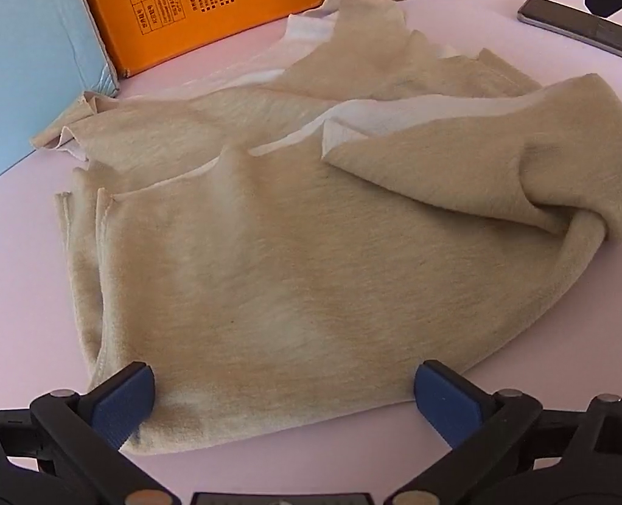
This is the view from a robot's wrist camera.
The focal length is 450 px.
Could you check if the spot at x=251, y=153 is closer to the camera than 300 mm? Answer: Yes
Could you check if the spot at x=421, y=357 is closer to the camera than 60 mm? Answer: No
Could you check if the spot at x=526, y=10 is closer to the camera than 200 mm? Answer: No
Could you check if the spot at x=347, y=366 is closer to the camera than 300 mm? Answer: Yes
Could you check if the spot at x=131, y=358 is closer to the camera than 100 mm? Answer: No
Could you check if the spot at x=610, y=45 is closer to the camera than 600 mm? Answer: Yes
the depth at the spot at x=123, y=313? Measure in mm. Answer: Approximately 173 mm
